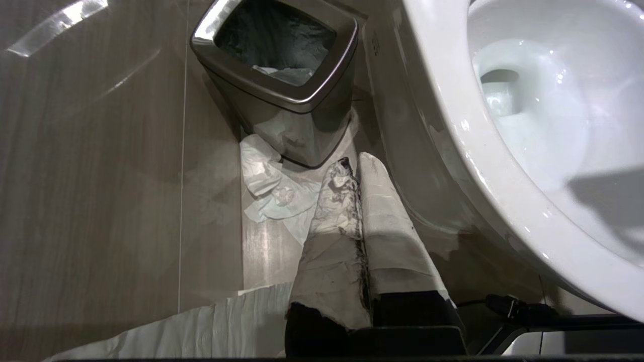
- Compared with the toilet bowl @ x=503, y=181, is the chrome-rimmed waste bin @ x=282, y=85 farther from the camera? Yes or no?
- yes
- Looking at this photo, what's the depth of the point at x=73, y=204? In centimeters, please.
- Estimated at 27.2 cm.
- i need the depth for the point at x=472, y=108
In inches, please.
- About 13.0 in from the camera.
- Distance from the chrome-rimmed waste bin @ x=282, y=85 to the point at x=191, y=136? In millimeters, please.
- roughly 169 mm
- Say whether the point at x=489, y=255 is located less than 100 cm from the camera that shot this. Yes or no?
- yes
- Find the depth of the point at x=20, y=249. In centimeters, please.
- Maybe 22.4 cm.
